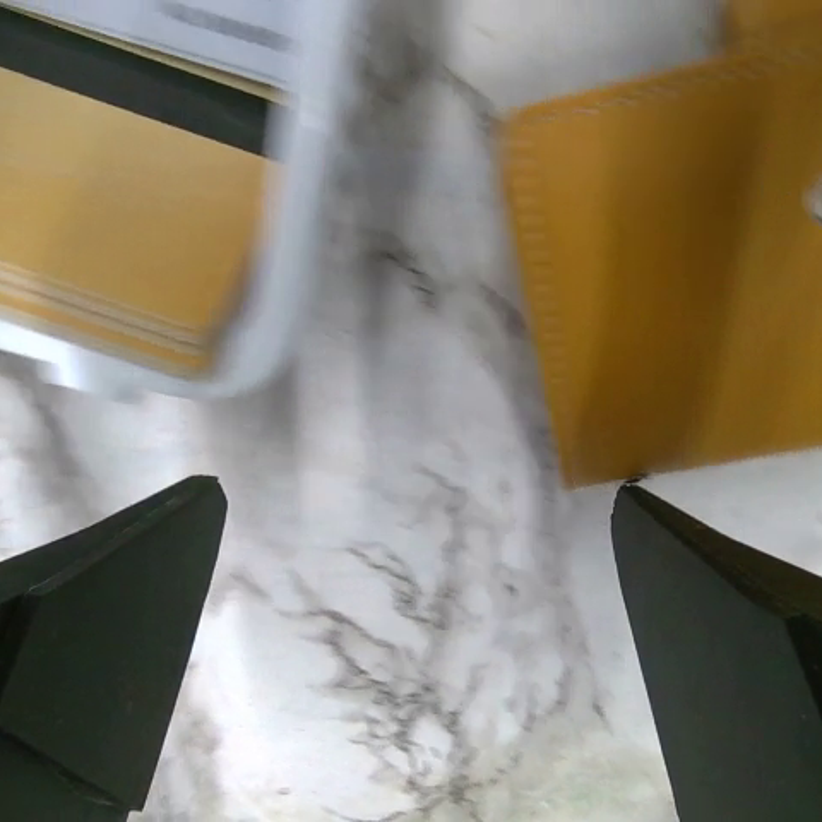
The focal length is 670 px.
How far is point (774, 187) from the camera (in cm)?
10.5
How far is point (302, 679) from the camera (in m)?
0.201
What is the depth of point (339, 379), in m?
0.155
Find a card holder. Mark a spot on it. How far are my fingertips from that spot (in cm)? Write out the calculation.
Where the fingertips would meet: at (410, 503), depth ≈ 14.9 cm
Card holder: at (714, 326), depth ≈ 11.6 cm
Ahead = object depth - fingertip depth = 11.6 - 14.9 = -3.3 cm
Right of the fingertips ≈ 5.4 cm
Down from the fingertips ≈ -3.5 cm
Straight-line distance = sqrt(ahead^2 + right^2 + down^2) = sqrt((-3.3)^2 + 5.4^2 + (-3.5)^2) = 7.2 cm
